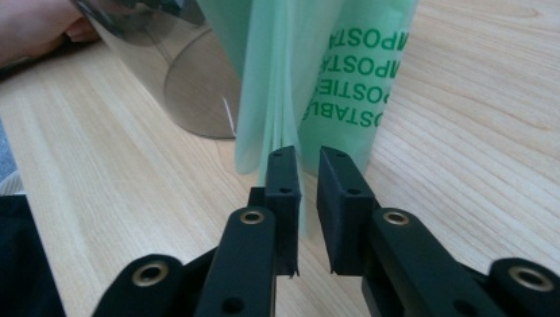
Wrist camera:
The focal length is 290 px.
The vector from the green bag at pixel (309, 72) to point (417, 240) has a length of eighty-six millimetres.
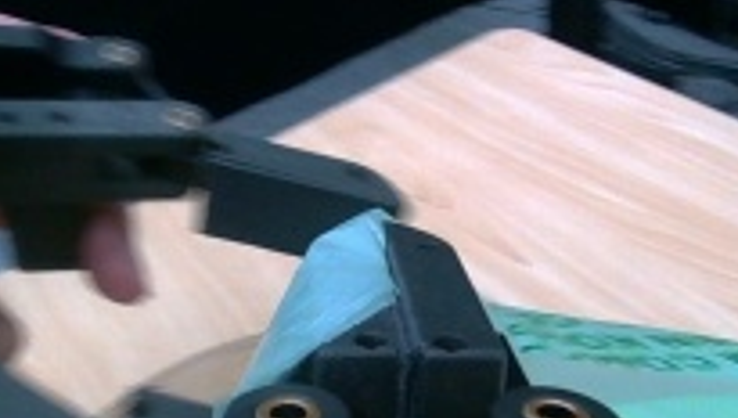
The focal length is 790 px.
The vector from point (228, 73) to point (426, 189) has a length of nine hundred eighty-three millimetres.
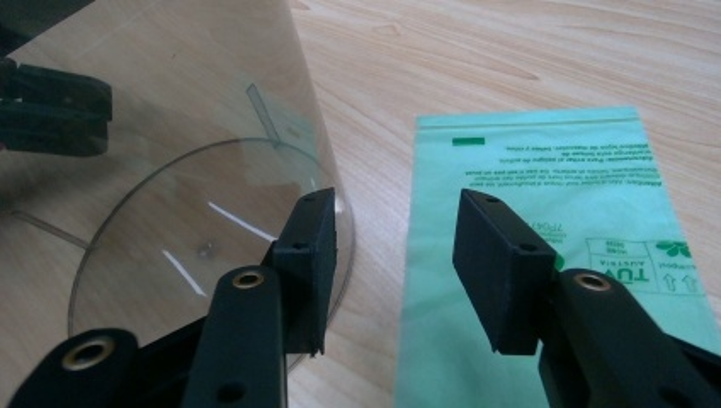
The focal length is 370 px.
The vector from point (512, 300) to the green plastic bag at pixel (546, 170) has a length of one hundred eleven millimetres.
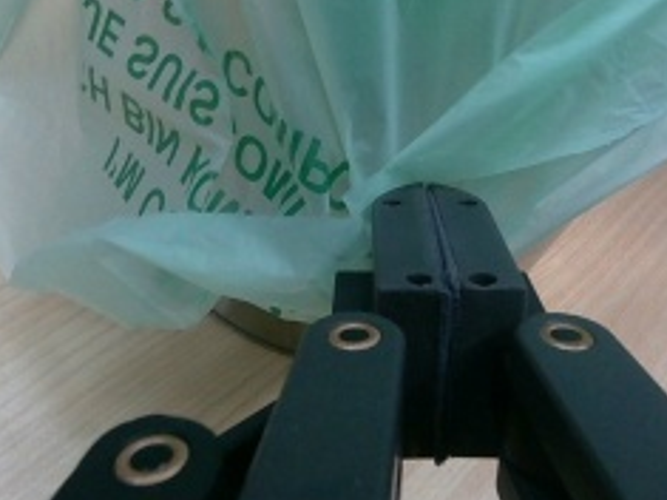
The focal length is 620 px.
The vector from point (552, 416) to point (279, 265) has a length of sixty-eight millimetres.
